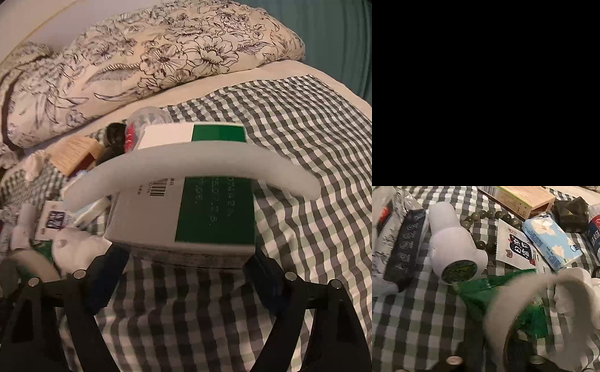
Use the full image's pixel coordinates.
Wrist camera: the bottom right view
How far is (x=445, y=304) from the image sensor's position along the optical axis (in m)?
0.152

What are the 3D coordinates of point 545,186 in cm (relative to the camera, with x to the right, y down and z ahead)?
(12.9, -20.4, 33.0)

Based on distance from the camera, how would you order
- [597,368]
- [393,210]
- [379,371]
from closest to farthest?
[379,371], [597,368], [393,210]

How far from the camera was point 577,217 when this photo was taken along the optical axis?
23.0 centimetres

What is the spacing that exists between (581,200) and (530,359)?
0.257 m

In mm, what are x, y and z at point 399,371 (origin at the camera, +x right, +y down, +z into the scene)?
(-41, 43, 67)

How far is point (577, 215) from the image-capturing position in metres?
0.231

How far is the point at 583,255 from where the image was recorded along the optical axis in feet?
0.740

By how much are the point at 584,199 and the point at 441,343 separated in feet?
1.389

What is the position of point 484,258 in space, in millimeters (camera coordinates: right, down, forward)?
(-1, -18, 154)

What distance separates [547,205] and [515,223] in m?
0.069

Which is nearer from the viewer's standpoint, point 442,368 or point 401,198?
point 442,368

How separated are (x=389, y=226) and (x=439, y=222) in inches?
2.01

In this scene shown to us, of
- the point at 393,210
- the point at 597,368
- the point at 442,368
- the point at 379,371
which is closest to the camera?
the point at 442,368

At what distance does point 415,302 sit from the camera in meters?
0.146

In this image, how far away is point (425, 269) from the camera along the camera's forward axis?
16.7 cm

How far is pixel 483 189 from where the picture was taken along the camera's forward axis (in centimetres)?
25.6

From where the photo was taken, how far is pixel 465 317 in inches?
5.88

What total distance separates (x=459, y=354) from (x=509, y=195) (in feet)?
0.716

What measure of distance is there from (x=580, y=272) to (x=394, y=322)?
6.86 inches

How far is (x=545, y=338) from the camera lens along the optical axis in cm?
15.1

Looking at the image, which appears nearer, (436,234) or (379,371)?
(379,371)

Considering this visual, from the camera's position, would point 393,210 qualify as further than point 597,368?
Yes
